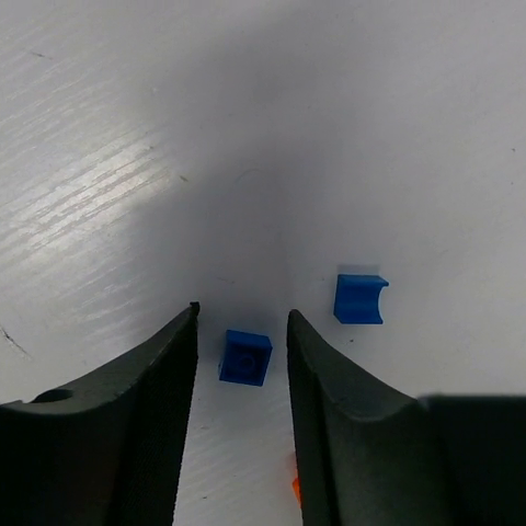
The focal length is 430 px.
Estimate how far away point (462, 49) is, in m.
0.141
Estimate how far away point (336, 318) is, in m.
0.159
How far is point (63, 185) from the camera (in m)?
0.135
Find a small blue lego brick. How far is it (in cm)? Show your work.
Location: (355, 307)
Opposite edges: (358, 324), (363, 275)
Size in pixels = √((363 − 358)² + (324 − 275)²) = 49 px
Physical size ≈ 1.8 cm
Distance = focal length × physical size / size in pixels = 430 × 1.8 / 49 = 15.8 cm
